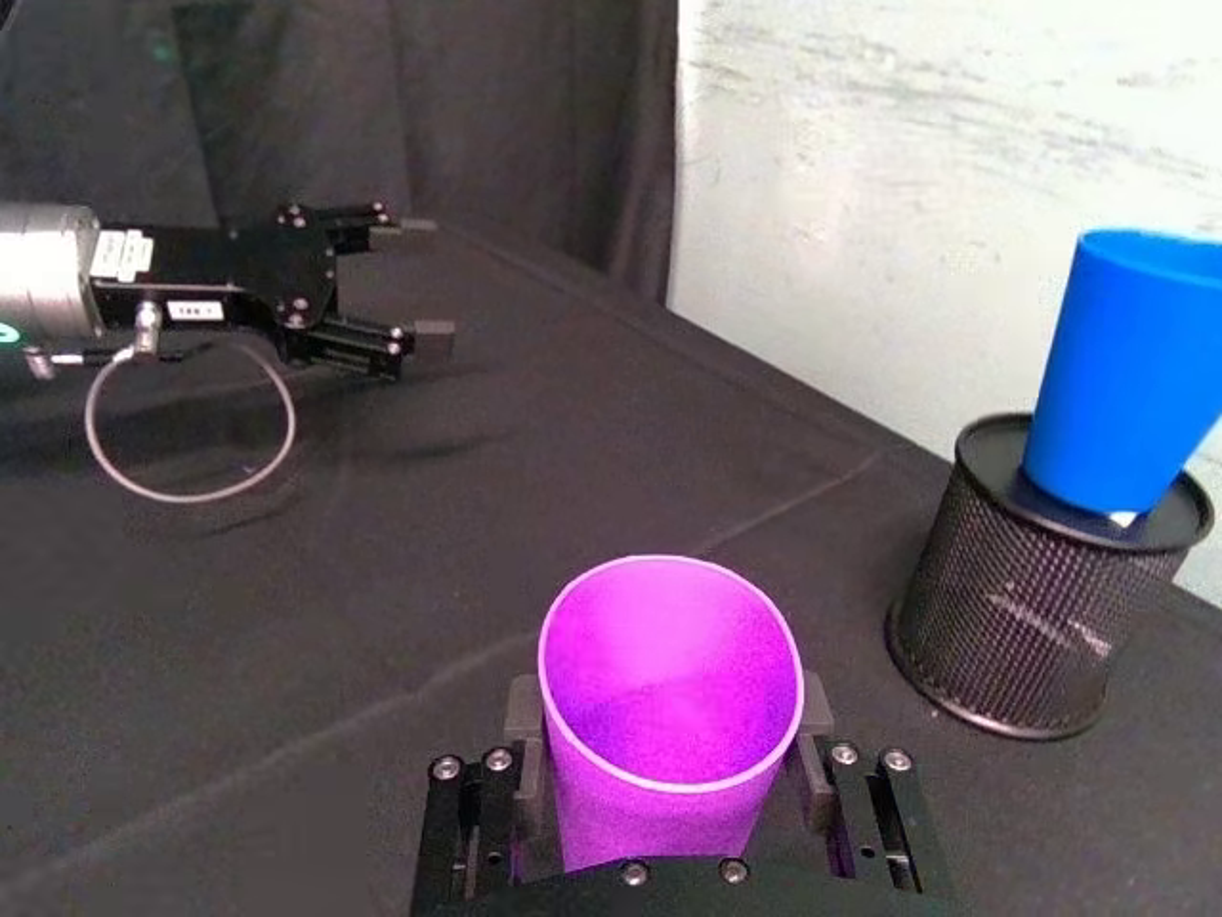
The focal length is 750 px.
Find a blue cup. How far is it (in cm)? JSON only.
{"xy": [1131, 392], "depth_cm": 22.7}
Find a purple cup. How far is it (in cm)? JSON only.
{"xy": [669, 658], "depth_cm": 17.4}
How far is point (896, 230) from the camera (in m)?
0.742
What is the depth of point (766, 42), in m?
0.812
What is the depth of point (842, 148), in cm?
76.9
